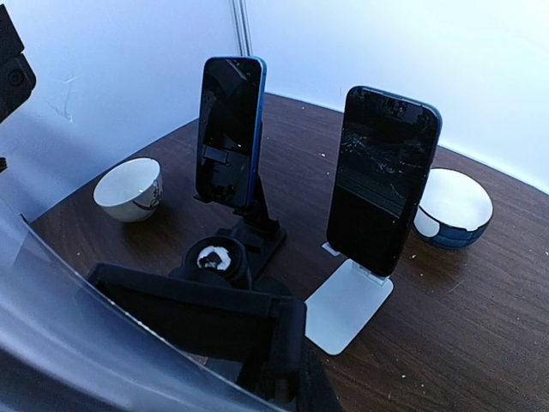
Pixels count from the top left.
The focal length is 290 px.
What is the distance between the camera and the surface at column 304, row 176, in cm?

Around 47.2 cm.

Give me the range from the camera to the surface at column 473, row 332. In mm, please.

Around 245 mm.

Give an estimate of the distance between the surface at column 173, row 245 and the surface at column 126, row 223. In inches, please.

Around 4.5 in.

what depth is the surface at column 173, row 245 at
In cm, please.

Around 38.5 cm.

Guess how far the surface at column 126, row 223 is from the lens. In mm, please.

Around 429 mm.

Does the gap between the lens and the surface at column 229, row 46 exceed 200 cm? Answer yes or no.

No.

